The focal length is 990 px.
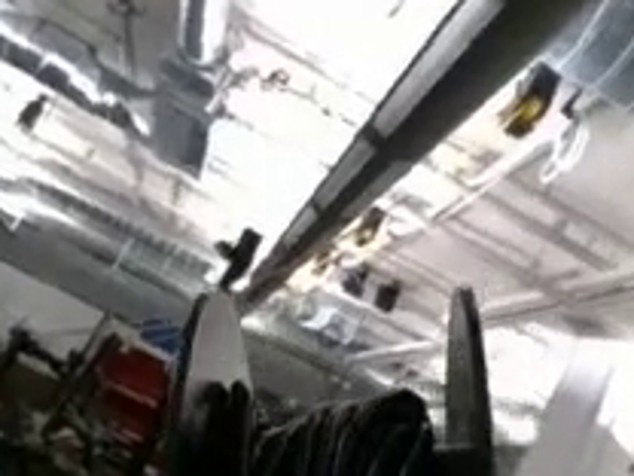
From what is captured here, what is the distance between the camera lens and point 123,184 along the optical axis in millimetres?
6006

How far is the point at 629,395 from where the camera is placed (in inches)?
204.15

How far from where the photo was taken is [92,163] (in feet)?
19.777

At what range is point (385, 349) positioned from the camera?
5.786 meters
